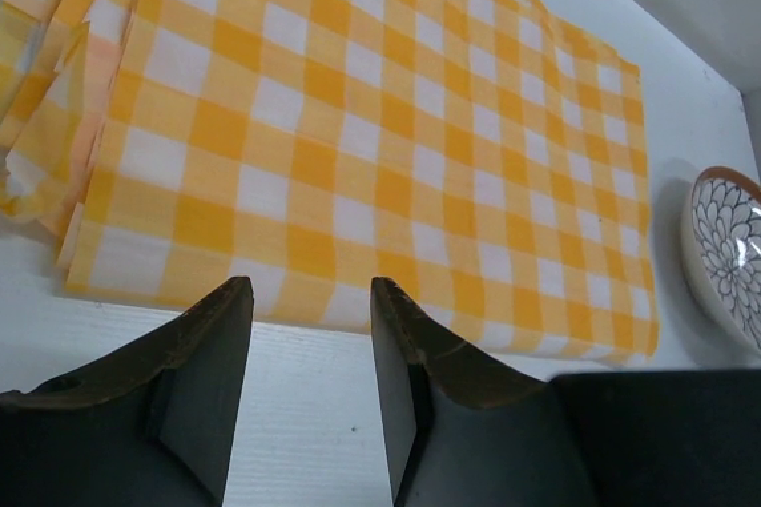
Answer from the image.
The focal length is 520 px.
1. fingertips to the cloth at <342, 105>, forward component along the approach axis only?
about 6.1 in
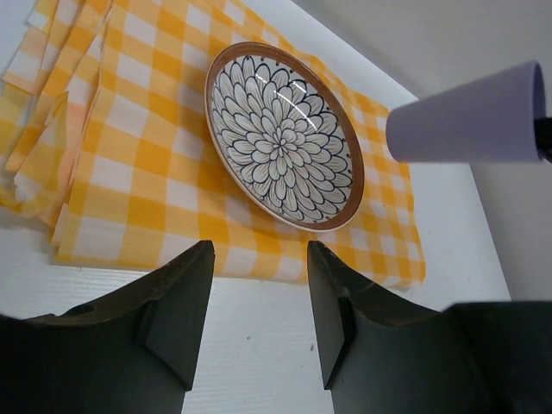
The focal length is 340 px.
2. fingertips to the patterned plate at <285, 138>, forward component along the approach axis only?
about 8.3 in
